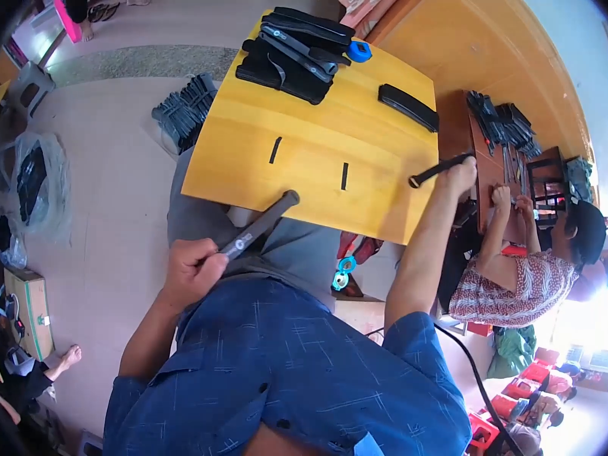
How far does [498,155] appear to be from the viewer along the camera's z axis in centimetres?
65.3

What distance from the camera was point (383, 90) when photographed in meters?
0.516

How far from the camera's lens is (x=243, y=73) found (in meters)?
0.417

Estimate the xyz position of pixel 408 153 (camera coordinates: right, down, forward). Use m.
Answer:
(0.265, -0.192, 0.536)

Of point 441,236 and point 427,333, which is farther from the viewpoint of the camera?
point 441,236

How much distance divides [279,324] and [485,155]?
83.1 centimetres

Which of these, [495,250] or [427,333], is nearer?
[427,333]

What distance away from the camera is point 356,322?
0.759m

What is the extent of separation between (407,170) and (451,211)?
0.195m

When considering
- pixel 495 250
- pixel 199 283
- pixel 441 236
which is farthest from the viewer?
pixel 495 250

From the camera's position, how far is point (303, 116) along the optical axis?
472 millimetres

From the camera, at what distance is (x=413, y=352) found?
0.258 metres

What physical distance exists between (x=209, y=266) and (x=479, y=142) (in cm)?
88.2

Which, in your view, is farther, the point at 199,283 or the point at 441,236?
the point at 441,236

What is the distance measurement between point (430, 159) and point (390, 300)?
420mm

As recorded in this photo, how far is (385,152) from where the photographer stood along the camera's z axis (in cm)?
51.5

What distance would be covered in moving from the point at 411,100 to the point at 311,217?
436mm

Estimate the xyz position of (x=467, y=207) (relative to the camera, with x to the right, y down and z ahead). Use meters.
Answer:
(0.932, -0.118, 1.101)

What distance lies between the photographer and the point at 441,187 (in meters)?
0.393

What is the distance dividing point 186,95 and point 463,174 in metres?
0.922

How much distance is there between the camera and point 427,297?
35.2 cm

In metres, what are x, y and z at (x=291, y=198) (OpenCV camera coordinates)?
(-0.022, -0.050, 0.406)

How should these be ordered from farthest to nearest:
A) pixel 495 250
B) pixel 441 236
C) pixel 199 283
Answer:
1. pixel 495 250
2. pixel 441 236
3. pixel 199 283
